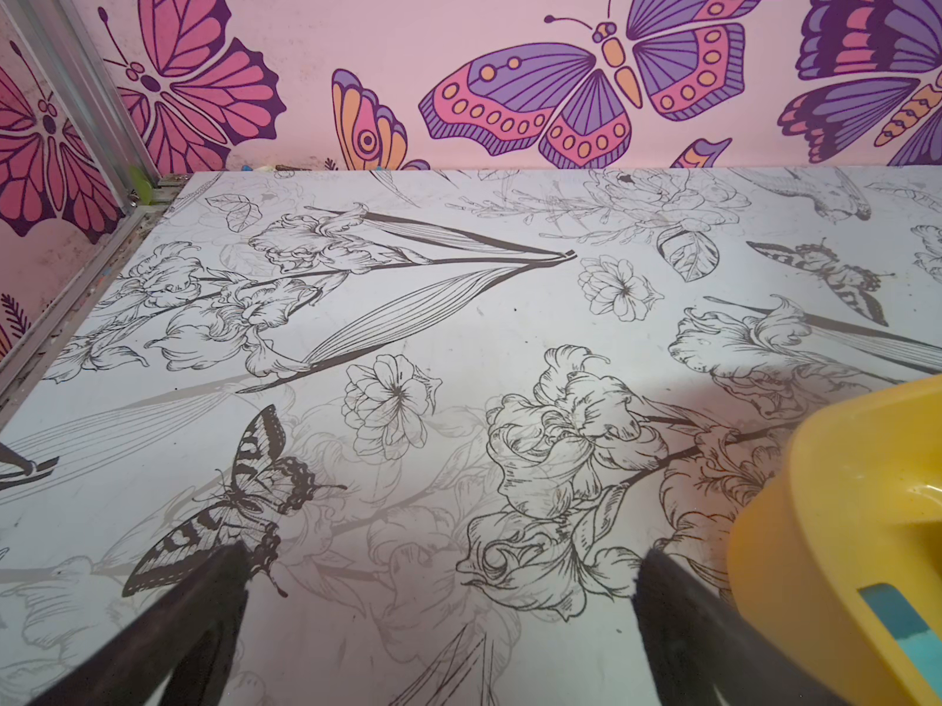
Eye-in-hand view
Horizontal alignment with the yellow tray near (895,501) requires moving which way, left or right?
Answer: right
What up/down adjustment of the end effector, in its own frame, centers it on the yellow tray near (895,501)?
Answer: down: 0.053 metres
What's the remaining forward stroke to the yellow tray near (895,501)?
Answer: about 0.070 metres
